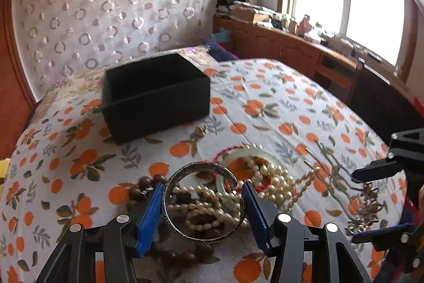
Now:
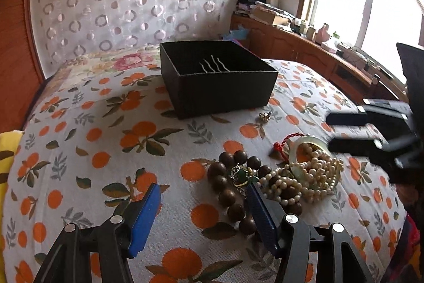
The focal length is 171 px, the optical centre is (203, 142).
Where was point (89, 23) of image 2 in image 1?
[73, 43]
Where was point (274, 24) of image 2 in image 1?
[254, 22]
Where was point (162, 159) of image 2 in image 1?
[96, 184]
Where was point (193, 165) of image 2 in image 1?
[119, 189]
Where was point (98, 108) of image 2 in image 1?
[59, 139]
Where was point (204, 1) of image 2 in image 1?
[183, 8]
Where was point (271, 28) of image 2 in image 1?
[252, 26]
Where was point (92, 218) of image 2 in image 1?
[50, 233]
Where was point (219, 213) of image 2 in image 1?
hidden
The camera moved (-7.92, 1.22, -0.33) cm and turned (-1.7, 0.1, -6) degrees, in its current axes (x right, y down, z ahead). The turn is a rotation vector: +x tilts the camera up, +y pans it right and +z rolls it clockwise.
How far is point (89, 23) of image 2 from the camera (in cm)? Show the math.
Same point in image 1: (73, 43)
Lens distortion: too large to triangulate
Estimated depth ≈ 118.4 cm
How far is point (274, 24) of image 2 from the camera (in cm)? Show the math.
Same point in image 1: (254, 22)
Lens distortion: too large to triangulate
Estimated depth ≈ 131.6 cm
